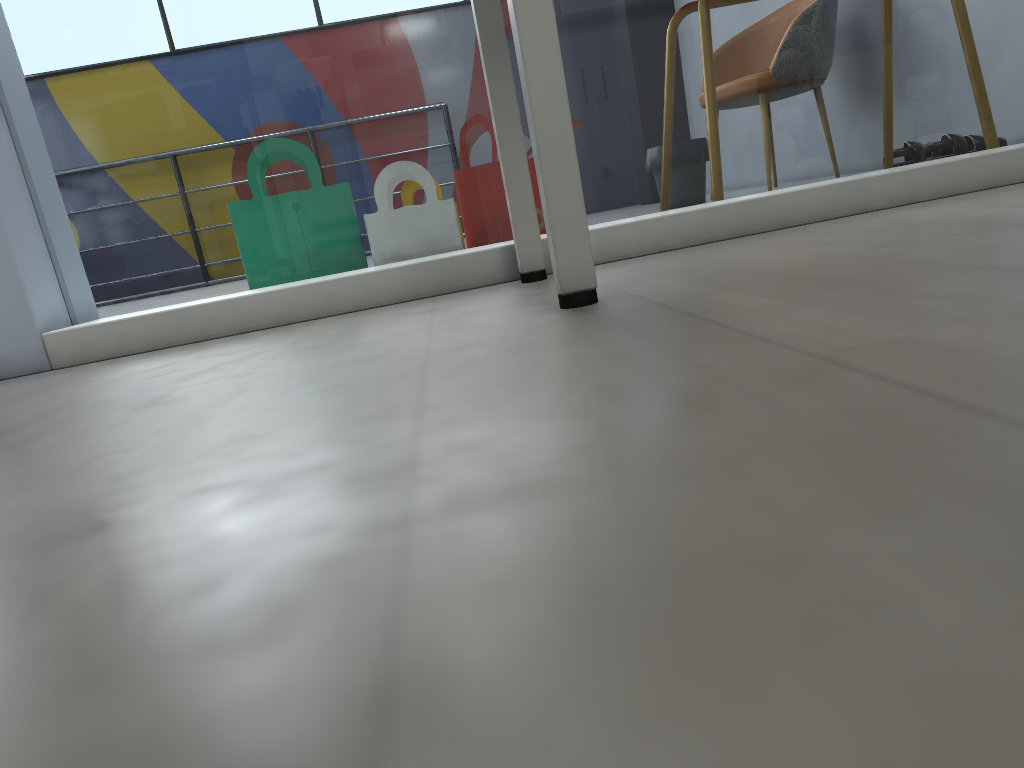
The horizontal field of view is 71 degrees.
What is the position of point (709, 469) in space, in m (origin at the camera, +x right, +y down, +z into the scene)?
(0.059, 0.026, 0.215)

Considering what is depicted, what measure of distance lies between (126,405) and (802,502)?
0.514 meters

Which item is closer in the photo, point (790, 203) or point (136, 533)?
point (136, 533)

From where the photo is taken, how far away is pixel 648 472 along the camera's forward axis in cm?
22.2

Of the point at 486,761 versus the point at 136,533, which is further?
the point at 136,533

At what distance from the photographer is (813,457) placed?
0.210 m

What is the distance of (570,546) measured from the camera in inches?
7.20

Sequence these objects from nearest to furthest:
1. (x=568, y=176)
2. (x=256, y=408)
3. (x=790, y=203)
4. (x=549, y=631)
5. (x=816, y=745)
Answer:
(x=816, y=745), (x=549, y=631), (x=256, y=408), (x=568, y=176), (x=790, y=203)

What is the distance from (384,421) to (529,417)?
0.080 meters

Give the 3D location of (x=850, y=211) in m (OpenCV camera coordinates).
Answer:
(0.472, -0.240, 1.001)

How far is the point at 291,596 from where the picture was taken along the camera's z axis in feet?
0.605

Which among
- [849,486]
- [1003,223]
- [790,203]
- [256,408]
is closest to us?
[849,486]

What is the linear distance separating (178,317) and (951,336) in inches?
35.31

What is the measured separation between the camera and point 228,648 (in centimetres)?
16.5

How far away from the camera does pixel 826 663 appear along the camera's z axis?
4.84 inches

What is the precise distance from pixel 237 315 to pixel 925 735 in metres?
0.958

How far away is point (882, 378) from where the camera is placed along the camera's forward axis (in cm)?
27.0

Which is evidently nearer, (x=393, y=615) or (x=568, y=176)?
(x=393, y=615)

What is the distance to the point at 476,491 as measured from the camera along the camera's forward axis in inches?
9.17

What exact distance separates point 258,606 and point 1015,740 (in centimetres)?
15.8

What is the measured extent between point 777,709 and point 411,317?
68.9 centimetres

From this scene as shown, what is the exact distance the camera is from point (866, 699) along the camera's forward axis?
113 mm

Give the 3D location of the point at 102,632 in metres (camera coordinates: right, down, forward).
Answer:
(-0.105, 0.064, 0.184)
